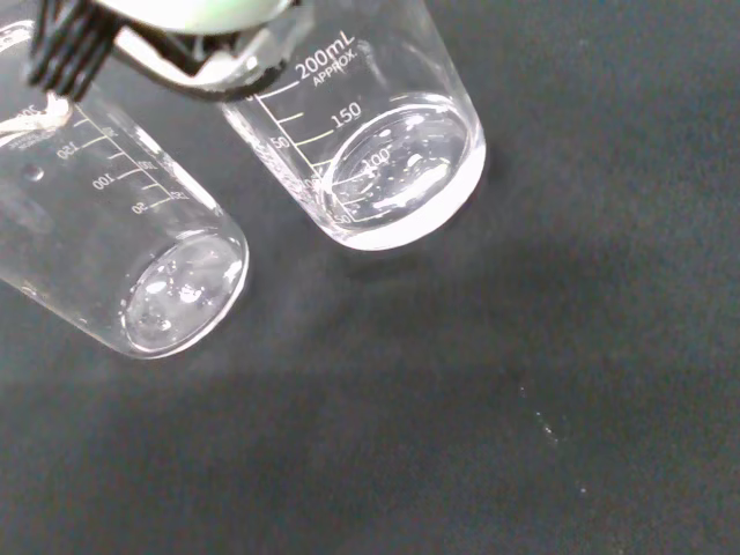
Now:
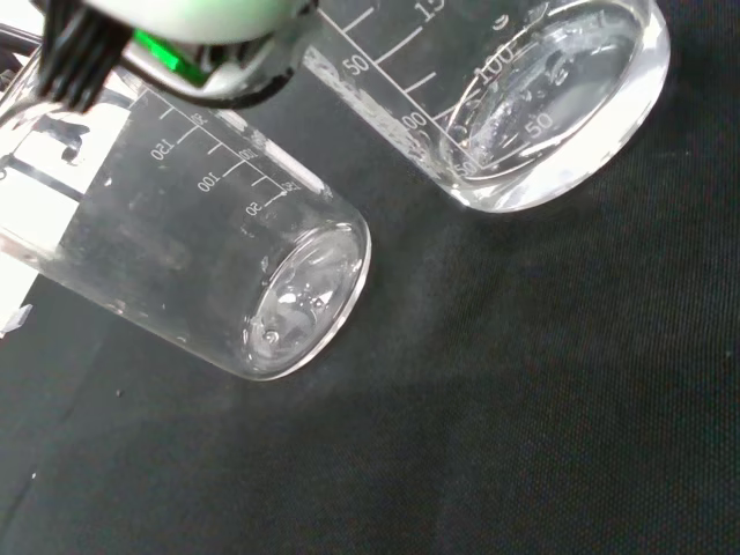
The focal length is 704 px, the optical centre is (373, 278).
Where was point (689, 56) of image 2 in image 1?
[496, 162]
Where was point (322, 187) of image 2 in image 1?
[214, 205]
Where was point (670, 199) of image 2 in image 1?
[476, 263]
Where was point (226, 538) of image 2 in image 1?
[114, 486]
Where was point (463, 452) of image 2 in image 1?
[326, 424]
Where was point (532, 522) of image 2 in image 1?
[375, 470]
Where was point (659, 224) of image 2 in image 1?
[468, 279]
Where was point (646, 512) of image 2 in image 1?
[448, 464]
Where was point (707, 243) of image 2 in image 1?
[496, 297]
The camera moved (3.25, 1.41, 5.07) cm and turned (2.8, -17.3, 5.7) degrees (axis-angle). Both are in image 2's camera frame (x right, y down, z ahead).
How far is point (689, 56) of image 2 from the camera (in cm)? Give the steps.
Same point in image 1: (496, 162)
Lens distortion: small
Without the rotation = (496, 162) rotated by (-2.8, 17.3, -5.7) degrees = (720, 163)
Disparity in y = 163 - 56 = 107 px
Pixels from centre = 163 - 278 = -115 px
Depth = (focal length * move down - pixels from centre * move ahead) / disparity = (704 * 1.41 - (-115) * 5.07) / 107 = (992.64 - (-583.05)) / 107 = 1575.69 / 107 = 14.7 cm
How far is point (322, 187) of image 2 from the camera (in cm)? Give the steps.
Same point in image 1: (214, 205)
Lens distortion: small
Without the rotation = (214, 205) rotated by (-2.8, 17.3, -5.7) degrees = (425, 246)
Disparity in x = 425 - 322 = 103 px
Pixels from centre = 425 - 373 = 52 px
Depth = (focal length * move right - pixels from centre * move ahead) / disparity = (704 * 3.25 - 52 * 5.07) / 103 = (2288 - 263.64) / 103 = 2024.36 / 103 = 19.7 cm
